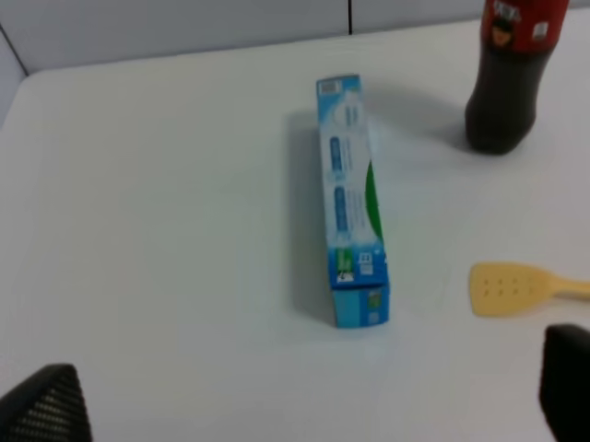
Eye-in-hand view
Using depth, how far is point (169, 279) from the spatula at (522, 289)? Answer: 0.297 metres
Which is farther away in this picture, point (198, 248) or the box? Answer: point (198, 248)
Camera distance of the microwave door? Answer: no microwave door in view
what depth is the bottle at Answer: 0.474 metres
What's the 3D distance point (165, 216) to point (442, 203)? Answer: 0.266 metres
